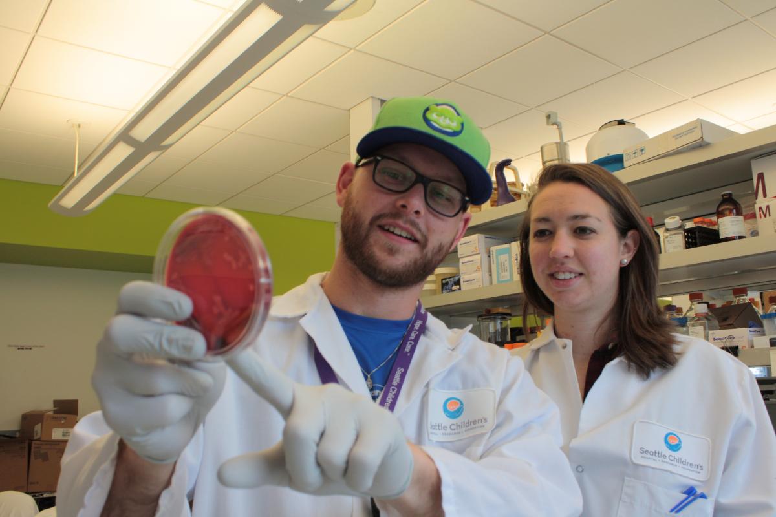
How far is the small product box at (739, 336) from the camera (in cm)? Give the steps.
Opposite edges: (708, 339), (763, 335)
Real span ≈ 19.6 cm
Span in the image = √((763 − 708)² + (339 − 335)²) = 55 px
Focal length ≈ 660 px
Distance from the camera = focal length × real span / span in the image = 660 × 19.6 / 55 = 235.2 cm
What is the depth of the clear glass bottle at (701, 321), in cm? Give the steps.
Opposite edges: (703, 302), (704, 339)
Real span ≈ 14.3 cm
Span in the image = √((704 − 703)² + (339 − 302)²) = 37 px
Distance from the camera = focal length × real span / span in the image = 660 × 14.3 / 37 = 255.1 cm
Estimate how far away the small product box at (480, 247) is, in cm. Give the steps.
Opposite edges: (456, 249), (505, 241)
Real span ≈ 24.1 cm
Span in the image = √((505 − 456)² + (249 − 241)²) = 50 px
Distance from the camera = focal length × real span / span in the image = 660 × 24.1 / 50 = 318.1 cm
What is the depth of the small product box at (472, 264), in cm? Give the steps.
Opposite edges: (458, 265), (489, 265)
Real span ≈ 15.0 cm
Span in the image = 489 − 458 = 31 px
Distance from the camera = focal length × real span / span in the image = 660 × 15.0 / 31 = 319.4 cm
